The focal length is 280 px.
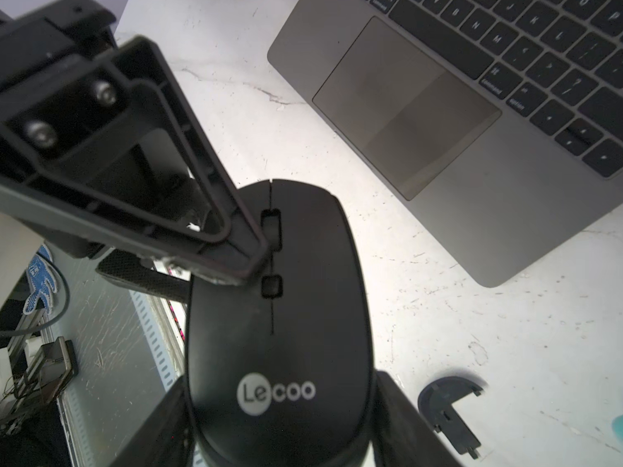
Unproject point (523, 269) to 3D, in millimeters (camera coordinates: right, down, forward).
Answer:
(147, 23, 215)

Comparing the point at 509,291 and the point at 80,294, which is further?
the point at 80,294

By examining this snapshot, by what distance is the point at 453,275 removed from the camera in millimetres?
243

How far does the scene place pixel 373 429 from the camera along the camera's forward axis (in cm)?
8.9

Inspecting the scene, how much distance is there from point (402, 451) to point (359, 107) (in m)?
0.249

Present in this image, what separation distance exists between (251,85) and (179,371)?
39.1 cm

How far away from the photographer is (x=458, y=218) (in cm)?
23.2

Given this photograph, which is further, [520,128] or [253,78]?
[253,78]

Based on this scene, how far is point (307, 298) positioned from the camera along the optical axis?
0.273ft

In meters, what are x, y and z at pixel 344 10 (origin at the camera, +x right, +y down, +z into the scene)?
(0.029, -0.198, 0.268)

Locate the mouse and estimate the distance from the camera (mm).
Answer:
[276,345], 78 mm

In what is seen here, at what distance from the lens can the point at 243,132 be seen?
0.339m

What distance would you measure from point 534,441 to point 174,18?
601mm

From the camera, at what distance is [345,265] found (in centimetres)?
8.8

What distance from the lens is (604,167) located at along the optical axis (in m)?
0.196

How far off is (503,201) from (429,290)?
8.4 cm

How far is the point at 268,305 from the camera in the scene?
8.1 centimetres
